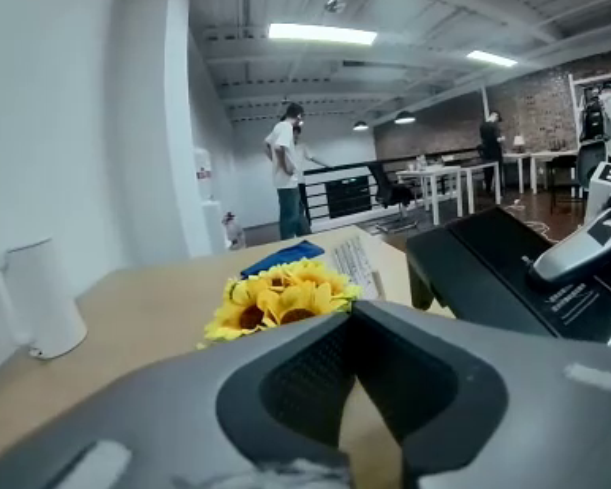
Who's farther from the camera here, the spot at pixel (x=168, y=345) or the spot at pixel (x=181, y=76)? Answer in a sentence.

For the spot at pixel (x=168, y=345) versus the spot at pixel (x=181, y=76), the deeper object is the spot at pixel (x=181, y=76).

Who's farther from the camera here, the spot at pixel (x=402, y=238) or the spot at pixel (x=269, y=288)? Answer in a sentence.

For the spot at pixel (x=402, y=238) versus the spot at pixel (x=269, y=288), the deeper object is the spot at pixel (x=402, y=238).

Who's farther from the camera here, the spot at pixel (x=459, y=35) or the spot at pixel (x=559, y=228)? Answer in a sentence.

For the spot at pixel (x=459, y=35) versus the spot at pixel (x=559, y=228), the deeper object is the spot at pixel (x=459, y=35).

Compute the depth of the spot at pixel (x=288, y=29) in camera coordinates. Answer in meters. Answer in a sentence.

The z-distance from the camera to the spot at pixel (x=288, y=29) is 1.66 m.

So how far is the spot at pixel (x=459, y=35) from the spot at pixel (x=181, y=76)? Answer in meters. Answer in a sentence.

From the spot at pixel (x=459, y=35) to the spot at pixel (x=181, y=76) it is 4.21 m.

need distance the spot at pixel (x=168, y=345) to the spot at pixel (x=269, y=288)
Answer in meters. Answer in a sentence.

The real-world distance between the spot at pixel (x=168, y=345) and the spot at pixel (x=269, y=288) is approximately 0.32 m.

